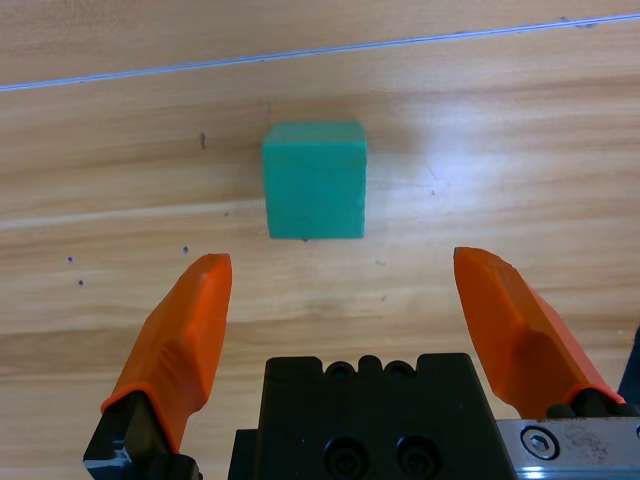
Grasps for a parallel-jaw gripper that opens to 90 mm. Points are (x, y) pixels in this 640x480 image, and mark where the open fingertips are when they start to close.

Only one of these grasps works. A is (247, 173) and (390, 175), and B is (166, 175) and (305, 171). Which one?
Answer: A

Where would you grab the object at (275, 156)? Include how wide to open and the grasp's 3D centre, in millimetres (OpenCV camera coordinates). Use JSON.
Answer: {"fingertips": [[251, 171], [386, 171]], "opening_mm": 62, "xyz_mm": [0, -33, 181]}

